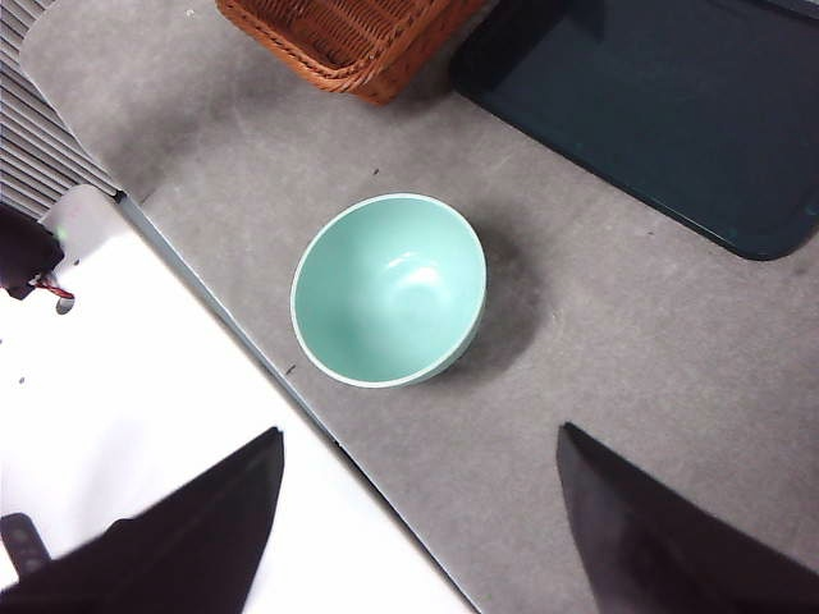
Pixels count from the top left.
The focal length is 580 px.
What's the horizontal offset of the teal bowl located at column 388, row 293 from the tool tip in this view? left 2.1 centimeters
remaining fingertip advance to the teal bowl? approximately 25.7 centimeters
